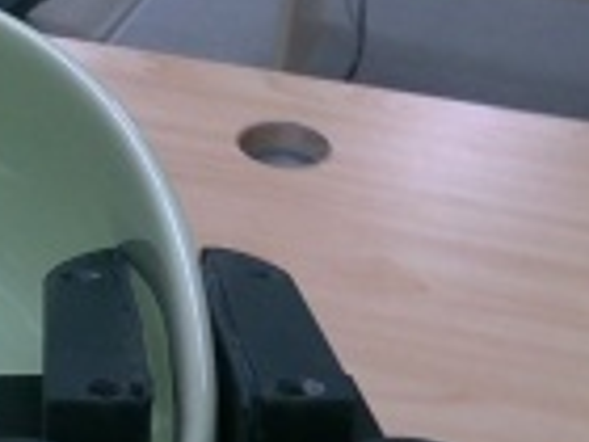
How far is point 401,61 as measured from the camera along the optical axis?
2181 mm

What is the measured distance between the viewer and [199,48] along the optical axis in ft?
6.989

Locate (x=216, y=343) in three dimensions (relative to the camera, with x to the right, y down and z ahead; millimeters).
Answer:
(-8, 12, 89)

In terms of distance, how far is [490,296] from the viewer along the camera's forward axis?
0.419m

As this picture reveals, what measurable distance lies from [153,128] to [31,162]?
0.362m

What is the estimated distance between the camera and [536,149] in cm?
53.3

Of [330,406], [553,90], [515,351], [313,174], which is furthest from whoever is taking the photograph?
[553,90]

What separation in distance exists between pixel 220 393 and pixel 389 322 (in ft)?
1.030

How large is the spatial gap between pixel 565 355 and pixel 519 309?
0.030 meters

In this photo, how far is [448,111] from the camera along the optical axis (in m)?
0.559

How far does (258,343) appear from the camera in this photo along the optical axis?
8.5cm

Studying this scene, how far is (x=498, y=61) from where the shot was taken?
2.233 m

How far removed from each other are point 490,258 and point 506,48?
6.350 ft

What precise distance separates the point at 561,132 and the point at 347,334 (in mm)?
227

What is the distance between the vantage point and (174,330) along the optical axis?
0.089 meters

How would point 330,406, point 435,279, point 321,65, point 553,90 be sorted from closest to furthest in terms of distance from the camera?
point 330,406, point 435,279, point 321,65, point 553,90

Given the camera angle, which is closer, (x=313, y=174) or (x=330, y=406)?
(x=330, y=406)

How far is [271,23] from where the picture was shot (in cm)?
226.9

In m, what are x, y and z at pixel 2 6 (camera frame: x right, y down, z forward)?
(-0.623, -0.464, 1.907)

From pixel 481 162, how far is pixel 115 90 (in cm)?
20.5

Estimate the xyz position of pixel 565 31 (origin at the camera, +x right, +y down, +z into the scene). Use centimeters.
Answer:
(62.3, -44.7, 240.3)

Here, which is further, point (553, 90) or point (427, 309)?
point (553, 90)
